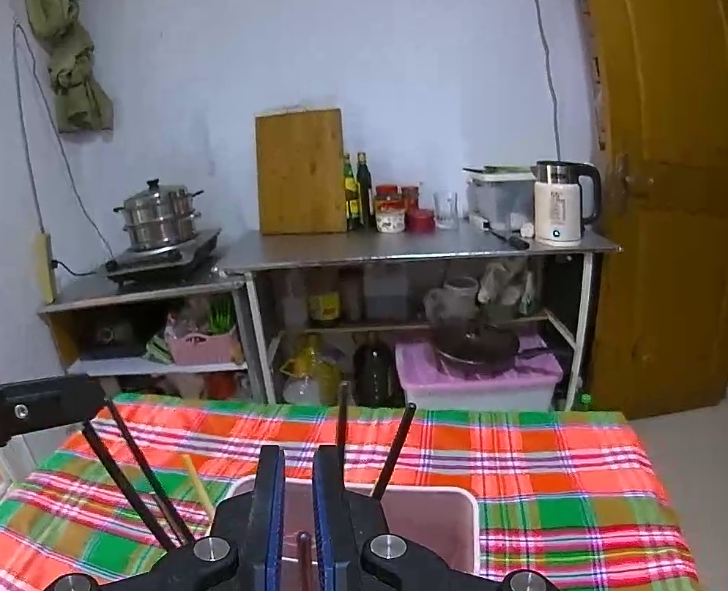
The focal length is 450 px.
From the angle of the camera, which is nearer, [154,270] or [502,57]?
[154,270]

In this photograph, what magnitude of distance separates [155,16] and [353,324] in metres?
1.439

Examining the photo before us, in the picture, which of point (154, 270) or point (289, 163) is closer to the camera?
point (154, 270)

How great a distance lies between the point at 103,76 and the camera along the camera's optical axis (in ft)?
4.707

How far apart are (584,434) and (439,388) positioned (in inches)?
33.98

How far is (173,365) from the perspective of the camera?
1.334m

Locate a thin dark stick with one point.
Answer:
(305, 577)

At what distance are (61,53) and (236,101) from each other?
29.20 inches

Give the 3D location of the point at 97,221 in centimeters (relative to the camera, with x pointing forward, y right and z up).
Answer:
(158.8, -106.2, 33.1)

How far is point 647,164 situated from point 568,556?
1358 mm

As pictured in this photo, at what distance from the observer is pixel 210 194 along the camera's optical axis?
5.351 feet

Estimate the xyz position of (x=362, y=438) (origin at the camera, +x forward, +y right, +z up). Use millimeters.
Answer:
(518, 0, -169)

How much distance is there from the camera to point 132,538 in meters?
0.349

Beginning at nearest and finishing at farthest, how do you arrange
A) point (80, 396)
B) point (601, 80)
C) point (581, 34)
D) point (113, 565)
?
point (80, 396) < point (113, 565) < point (601, 80) < point (581, 34)

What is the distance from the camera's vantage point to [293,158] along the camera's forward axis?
154.8cm

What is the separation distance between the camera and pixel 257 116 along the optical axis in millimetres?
1525

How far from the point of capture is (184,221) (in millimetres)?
1373

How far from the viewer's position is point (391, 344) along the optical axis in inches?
66.95
